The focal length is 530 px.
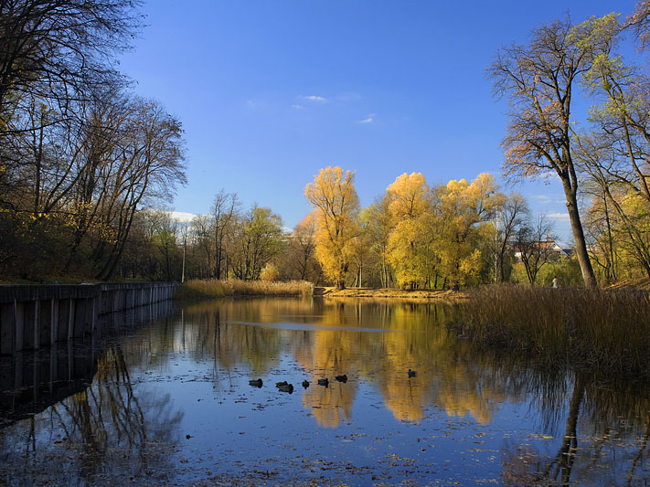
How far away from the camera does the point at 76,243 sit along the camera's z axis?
2394 centimetres

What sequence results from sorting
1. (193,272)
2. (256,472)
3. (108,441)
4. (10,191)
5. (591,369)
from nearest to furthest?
(256,472), (108,441), (591,369), (10,191), (193,272)

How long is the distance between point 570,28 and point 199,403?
64.2ft

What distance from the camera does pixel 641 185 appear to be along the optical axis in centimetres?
2737

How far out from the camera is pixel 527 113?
21.1m

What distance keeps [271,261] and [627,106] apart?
5659 cm

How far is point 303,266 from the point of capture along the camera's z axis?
71.5 m

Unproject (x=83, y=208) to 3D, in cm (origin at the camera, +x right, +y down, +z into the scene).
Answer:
(-1026, -147, 2246)

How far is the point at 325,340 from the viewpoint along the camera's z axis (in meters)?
16.5

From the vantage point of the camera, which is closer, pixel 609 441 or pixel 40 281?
pixel 609 441

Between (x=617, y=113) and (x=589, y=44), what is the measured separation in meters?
2.79

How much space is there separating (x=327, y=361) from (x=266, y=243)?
57920 millimetres

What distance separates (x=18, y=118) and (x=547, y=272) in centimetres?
5813

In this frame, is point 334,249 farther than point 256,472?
Yes

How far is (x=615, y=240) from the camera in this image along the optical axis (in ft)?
98.8

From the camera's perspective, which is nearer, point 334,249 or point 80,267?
point 80,267

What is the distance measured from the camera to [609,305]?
11.4 metres

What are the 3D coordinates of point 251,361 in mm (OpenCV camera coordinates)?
(-1694, 2729, 12304)

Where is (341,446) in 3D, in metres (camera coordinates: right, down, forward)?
(0.19, 2.32, 6.11)

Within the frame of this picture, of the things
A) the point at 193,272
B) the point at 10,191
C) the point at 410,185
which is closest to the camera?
the point at 10,191

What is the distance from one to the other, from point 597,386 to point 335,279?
4456 centimetres

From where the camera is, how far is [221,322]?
892 inches

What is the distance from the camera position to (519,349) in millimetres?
14167
